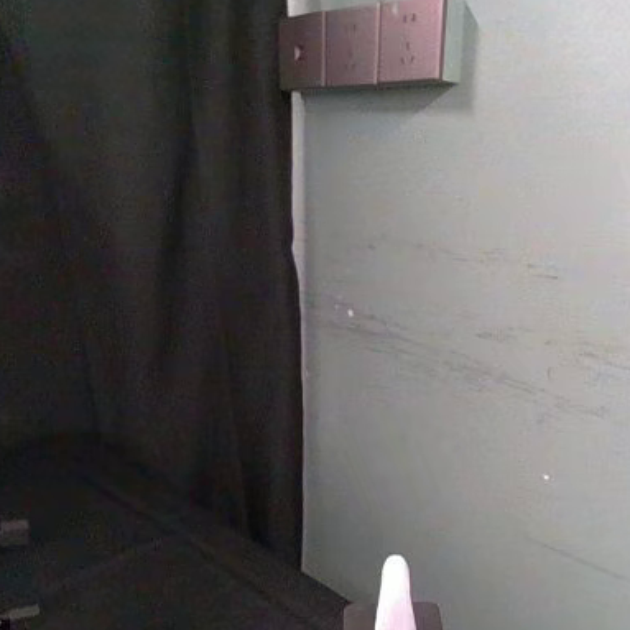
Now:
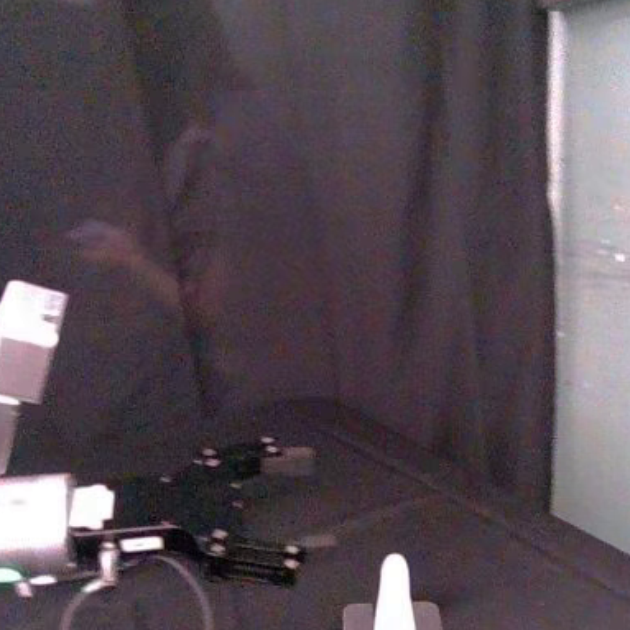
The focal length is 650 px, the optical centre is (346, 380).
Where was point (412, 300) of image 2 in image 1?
[169, 340]
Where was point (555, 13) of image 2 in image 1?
[296, 95]
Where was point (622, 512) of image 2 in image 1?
[358, 527]
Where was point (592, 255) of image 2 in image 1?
[329, 308]
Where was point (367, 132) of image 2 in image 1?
[120, 185]
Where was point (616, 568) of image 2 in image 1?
[309, 599]
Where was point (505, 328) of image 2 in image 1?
[257, 366]
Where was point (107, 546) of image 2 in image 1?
out of view
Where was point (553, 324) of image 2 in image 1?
[300, 364]
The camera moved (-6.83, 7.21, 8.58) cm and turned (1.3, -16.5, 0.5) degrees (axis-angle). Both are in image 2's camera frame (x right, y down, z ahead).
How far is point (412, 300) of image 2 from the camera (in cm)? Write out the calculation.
Match in image 1: (169, 340)
Lens distortion: small
Corrected for the turn = (169, 340) rotated by (-1.3, 16.5, -0.5) degrees = (360, 357)
Parallax in y = 357 - 300 = 57 px
Pixels from centre = 357 - 380 = -23 px
Depth = (focal length × move down - pixels from centre × move ahead) / parallax = (650 × 7.21 - (-23) × 8.58) / 57 = (4686.5 - (-197.34)) / 57 = 4883.84 / 57 = 85.7 cm
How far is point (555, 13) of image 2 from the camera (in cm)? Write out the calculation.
Match in image 1: (296, 95)
Lens distortion: small
Corrected for the turn = (296, 95) rotated by (-1.3, 16.5, -0.5) degrees = (482, 107)
Parallax in y = 107 - 13 = 94 px
Pixels from centre = 107 - 380 = -273 px
Depth = (focal length × move down - pixels from centre × move ahead) / parallax = (650 × 7.21 - (-273) × 8.58) / 94 = (4686.5 - (-2342.34)) / 94 = 7028.84 / 94 = 74.8 cm
